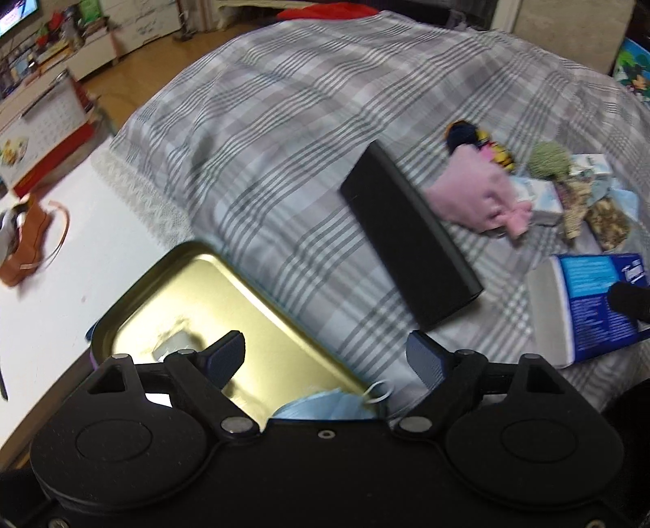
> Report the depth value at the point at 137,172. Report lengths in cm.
43.2
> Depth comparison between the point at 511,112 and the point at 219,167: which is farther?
point at 511,112
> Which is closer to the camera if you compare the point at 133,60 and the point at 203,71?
point at 203,71
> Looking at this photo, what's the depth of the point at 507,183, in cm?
25.0
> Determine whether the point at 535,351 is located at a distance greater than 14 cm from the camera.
Yep
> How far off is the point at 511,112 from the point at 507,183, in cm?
27.3
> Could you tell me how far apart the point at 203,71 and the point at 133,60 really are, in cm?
197.5
